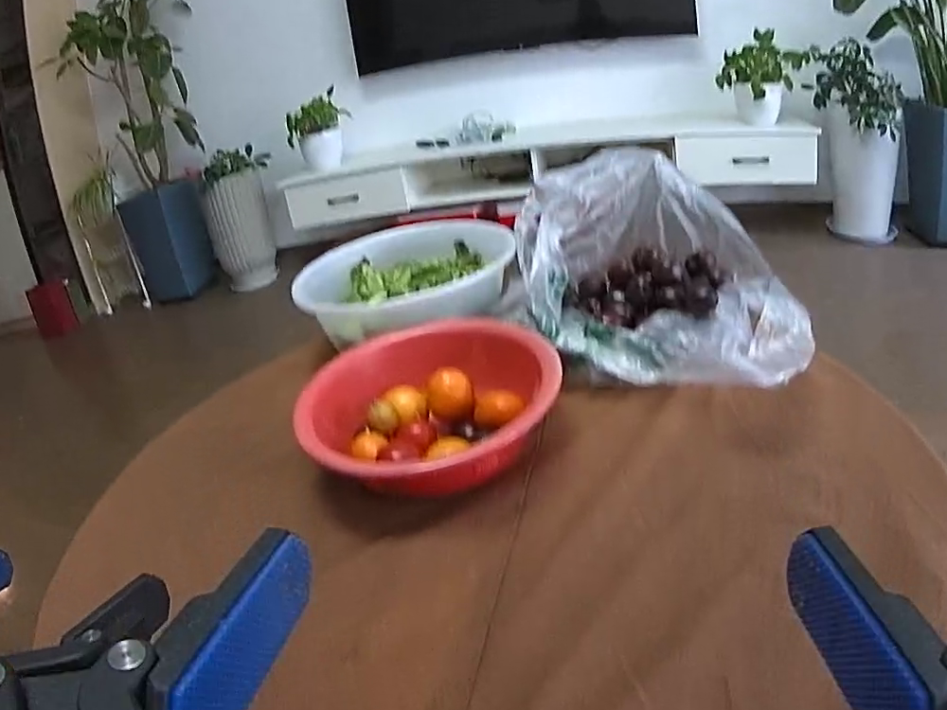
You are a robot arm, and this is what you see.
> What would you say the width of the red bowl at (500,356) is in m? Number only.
0.183
